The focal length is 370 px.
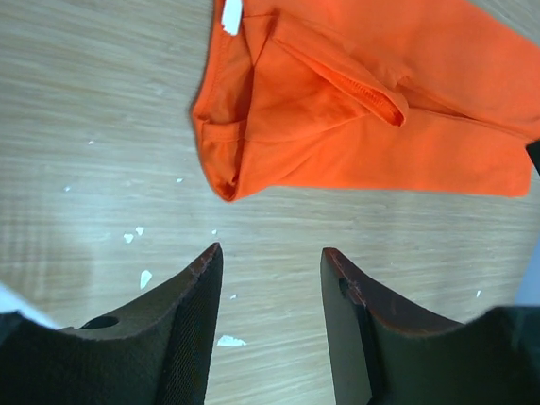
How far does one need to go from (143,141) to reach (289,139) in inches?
4.60

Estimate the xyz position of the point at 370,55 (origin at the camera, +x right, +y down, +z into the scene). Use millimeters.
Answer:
(98, -144, 357)

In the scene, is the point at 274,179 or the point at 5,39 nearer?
the point at 5,39

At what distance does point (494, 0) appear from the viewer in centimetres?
43.7

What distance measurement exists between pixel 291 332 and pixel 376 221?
0.548 ft

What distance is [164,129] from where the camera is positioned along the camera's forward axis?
0.291 m

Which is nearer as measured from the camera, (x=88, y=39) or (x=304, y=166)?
(x=88, y=39)

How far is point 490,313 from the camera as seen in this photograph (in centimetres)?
3.7

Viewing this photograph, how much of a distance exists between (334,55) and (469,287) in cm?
50.5

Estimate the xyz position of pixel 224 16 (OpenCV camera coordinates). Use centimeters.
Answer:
(-3.4, -13.9, 27.7)

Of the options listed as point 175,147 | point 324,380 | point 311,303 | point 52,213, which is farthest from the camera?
point 324,380

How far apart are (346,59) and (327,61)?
0.070 feet

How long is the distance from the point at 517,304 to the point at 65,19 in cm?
89.2

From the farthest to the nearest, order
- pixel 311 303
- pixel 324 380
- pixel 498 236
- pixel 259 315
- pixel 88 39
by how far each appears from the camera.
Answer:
pixel 498 236 → pixel 324 380 → pixel 311 303 → pixel 259 315 → pixel 88 39

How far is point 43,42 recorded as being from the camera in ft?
0.777

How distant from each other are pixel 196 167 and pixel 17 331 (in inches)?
11.17

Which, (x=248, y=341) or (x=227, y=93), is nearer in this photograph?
(x=227, y=93)

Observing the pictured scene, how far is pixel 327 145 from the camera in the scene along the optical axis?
0.357 meters

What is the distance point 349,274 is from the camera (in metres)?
0.107

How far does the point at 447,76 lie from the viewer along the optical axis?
43.1 cm

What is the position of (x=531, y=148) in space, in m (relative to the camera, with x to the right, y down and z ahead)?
(0.199, -0.041, 0.272)

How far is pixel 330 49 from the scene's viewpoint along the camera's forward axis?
30.9cm

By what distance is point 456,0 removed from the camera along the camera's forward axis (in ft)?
1.322
